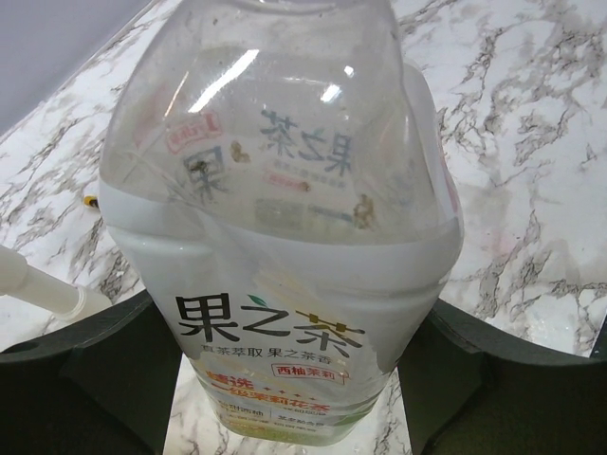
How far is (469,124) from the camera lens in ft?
1.309

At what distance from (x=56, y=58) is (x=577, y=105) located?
68.5 centimetres

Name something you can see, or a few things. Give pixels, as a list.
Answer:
- clear bottle (285,237)

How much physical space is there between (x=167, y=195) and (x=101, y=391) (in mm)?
45

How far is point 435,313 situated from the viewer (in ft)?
0.331

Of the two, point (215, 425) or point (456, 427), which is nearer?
point (456, 427)

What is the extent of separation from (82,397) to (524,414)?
8.0cm

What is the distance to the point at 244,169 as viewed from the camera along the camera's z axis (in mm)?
74

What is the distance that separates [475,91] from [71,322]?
0.476m

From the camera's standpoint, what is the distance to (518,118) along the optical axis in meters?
0.393

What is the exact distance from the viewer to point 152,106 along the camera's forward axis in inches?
3.20

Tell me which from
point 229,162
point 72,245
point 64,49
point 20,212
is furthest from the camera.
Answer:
point 64,49

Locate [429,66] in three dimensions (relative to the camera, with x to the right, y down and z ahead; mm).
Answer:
(147, -199, 444)

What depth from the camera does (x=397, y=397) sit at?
0.297 meters

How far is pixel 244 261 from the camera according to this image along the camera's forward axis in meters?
0.075

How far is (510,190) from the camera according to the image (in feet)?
1.178

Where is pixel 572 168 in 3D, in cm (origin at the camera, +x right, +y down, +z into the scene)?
(25.9, -6.2, 35.8)

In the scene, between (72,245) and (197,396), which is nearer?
(197,396)
